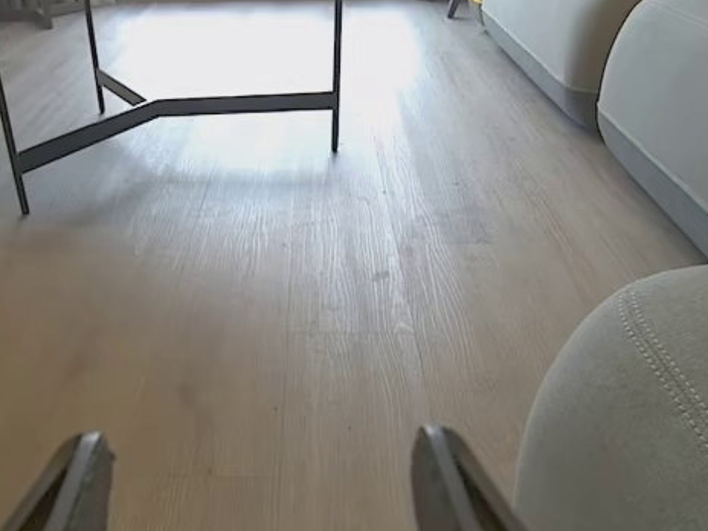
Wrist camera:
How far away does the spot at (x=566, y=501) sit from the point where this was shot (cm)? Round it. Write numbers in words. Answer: Forty-six centimetres
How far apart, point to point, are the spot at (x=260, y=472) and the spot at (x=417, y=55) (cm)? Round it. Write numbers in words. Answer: One hundred eighty-six centimetres
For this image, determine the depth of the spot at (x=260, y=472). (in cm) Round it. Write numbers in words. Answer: Eighty centimetres
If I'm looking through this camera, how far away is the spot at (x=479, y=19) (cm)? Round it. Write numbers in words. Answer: Two hundred eighty-two centimetres
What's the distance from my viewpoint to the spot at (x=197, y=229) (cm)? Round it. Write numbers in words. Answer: One hundred thirty-three centimetres
